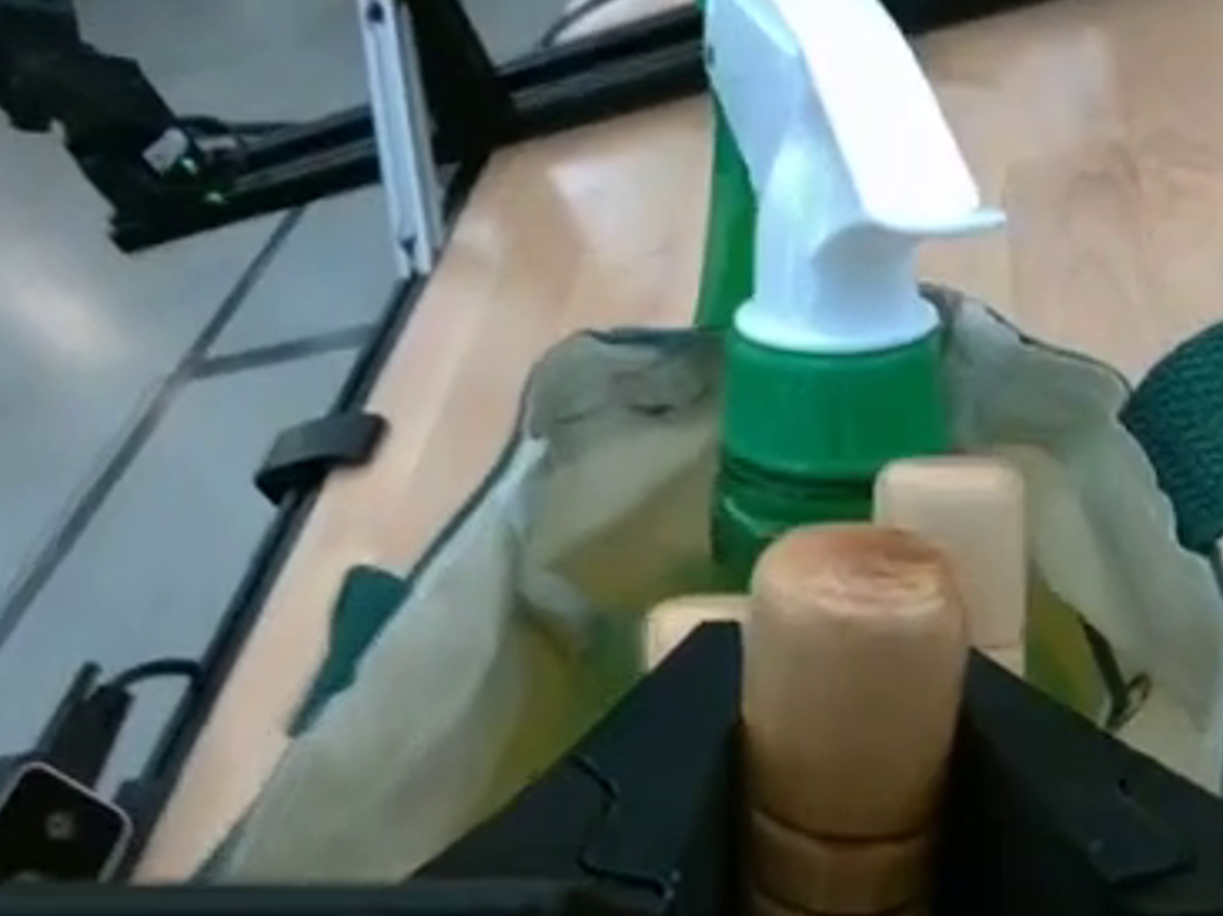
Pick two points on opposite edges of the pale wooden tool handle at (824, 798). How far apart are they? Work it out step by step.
Physical span ≈ 1.5 cm
Edge pixels: (746, 795), (940, 803)
Apparent span = √((940 − 746)² + (803 − 795)²) = 194 px
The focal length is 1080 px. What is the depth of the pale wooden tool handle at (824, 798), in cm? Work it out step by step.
Depth = focal length × physical span / apparent span = 1080 × 1.5 / 194 = 8.4 cm
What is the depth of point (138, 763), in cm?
37.2
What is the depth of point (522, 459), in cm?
14.8
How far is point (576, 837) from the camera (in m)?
0.063
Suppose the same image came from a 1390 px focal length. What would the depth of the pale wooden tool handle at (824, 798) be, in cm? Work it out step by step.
Depth = focal length × physical span / apparent span = 1390 × 1.5 / 194 = 10.7 cm
